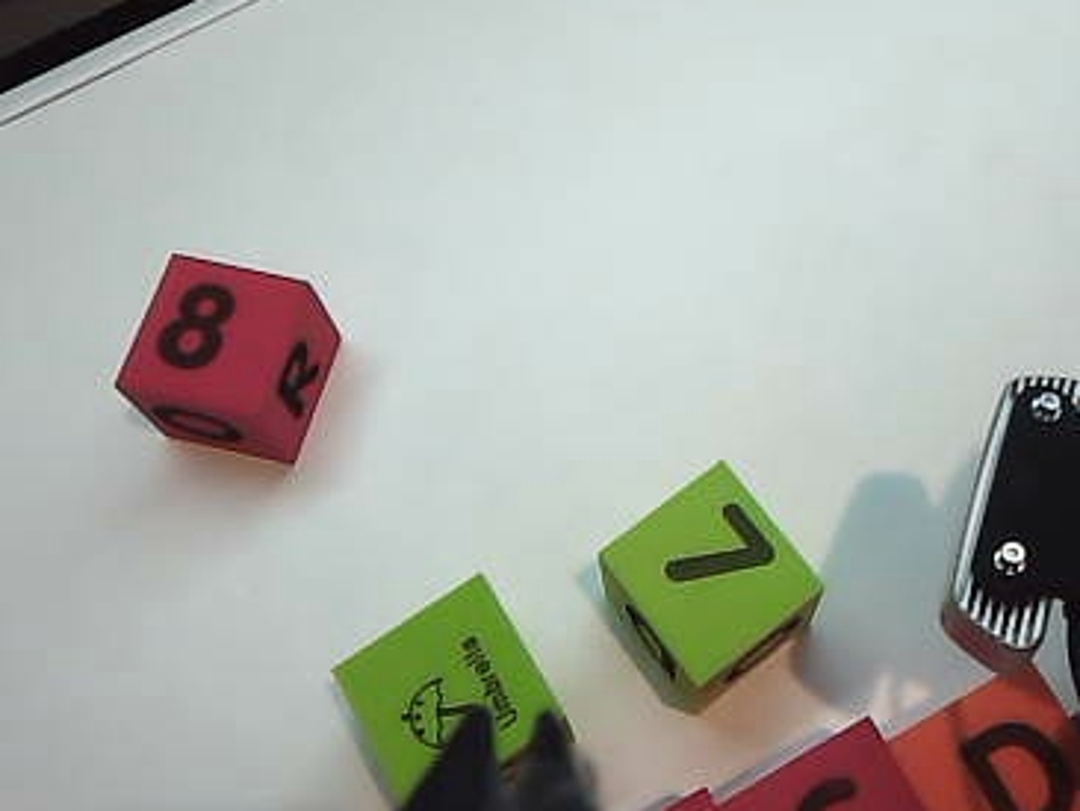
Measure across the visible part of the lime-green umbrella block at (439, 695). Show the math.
Physical size ≈ 5.4 cm
Edge pixels: (360, 741), (527, 646)
Size in the image = sqrt((527 - 360)^2 + (741 - 646)^2) = 192 px
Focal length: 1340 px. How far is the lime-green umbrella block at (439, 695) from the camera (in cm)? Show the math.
Distance = focal length * physical size / size in the image = 1340 * 5.4 / 192 = 37.7 cm
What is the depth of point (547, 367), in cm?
49.6
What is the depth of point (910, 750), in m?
0.38
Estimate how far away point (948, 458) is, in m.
0.47
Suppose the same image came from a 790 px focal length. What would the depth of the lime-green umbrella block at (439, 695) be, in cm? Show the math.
Distance = focal length * physical size / size in the image = 790 * 5.4 / 192 = 22.2 cm
